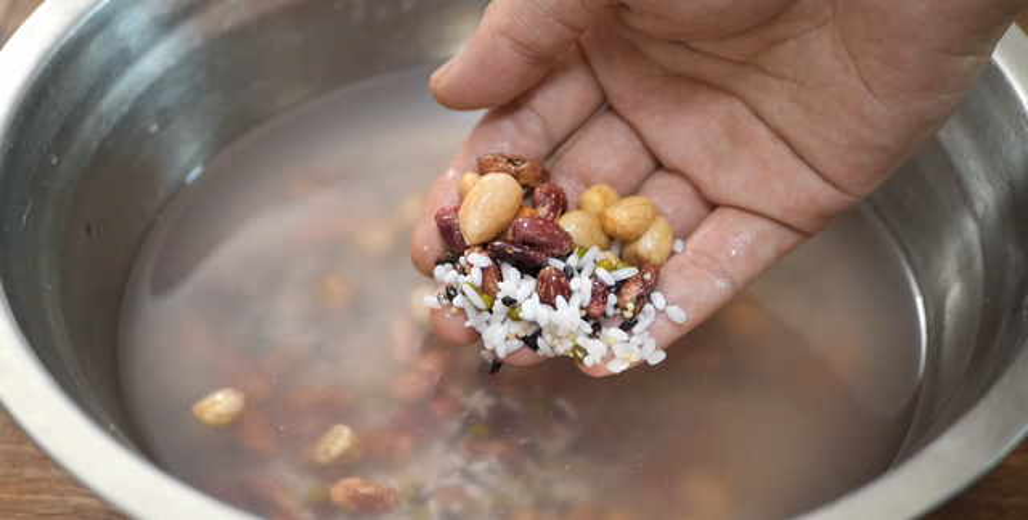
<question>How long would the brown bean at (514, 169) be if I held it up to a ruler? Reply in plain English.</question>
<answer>Measured along its longest side, the brown bean at (514, 169) is about 1.7 centimetres.</answer>
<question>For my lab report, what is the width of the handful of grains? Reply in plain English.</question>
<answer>Width-wise, the handful of grains comes in at 6.2 centimetres.</answer>
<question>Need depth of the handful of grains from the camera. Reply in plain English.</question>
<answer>The handful of grains appears at a camera distance of 26.9 centimetres.</answer>
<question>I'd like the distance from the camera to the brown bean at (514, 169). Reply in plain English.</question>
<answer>Relative to the camera, the brown bean at (514, 169) sits at a depth of 28.5 centimetres.</answer>
